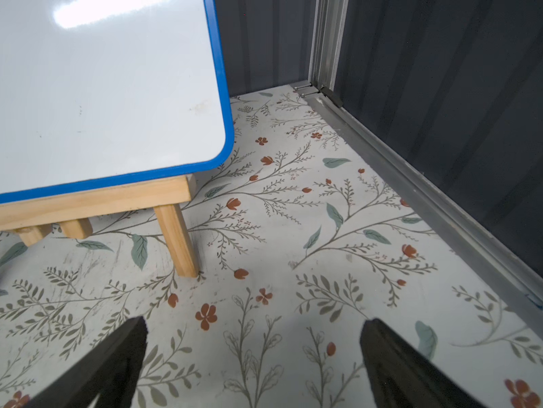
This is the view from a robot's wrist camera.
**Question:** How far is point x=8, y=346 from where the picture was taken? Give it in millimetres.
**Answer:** About 158 mm.

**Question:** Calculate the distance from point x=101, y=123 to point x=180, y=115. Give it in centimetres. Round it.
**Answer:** About 5 cm.

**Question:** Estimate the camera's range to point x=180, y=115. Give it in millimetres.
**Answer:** About 127 mm.

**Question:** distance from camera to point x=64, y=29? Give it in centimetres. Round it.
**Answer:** About 10 cm.

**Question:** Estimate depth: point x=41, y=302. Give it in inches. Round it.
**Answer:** About 7 in.

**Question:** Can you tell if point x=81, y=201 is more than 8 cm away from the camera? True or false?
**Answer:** True.

